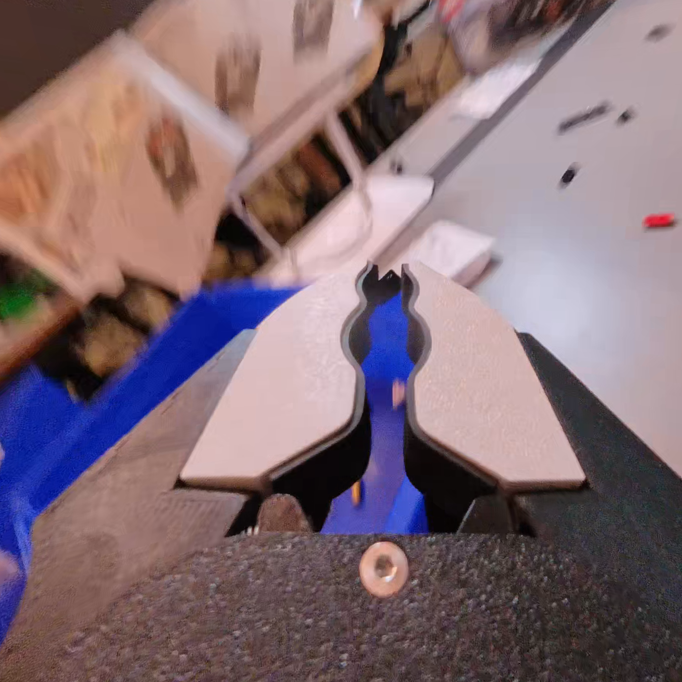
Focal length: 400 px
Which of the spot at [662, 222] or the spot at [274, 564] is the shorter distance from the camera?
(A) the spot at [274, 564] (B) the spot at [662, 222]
(A)
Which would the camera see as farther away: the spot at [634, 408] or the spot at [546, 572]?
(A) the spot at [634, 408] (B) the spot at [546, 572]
(A)
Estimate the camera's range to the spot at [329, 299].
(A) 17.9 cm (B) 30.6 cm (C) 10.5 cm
(C)
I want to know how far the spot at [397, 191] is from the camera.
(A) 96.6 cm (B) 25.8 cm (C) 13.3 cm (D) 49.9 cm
(D)
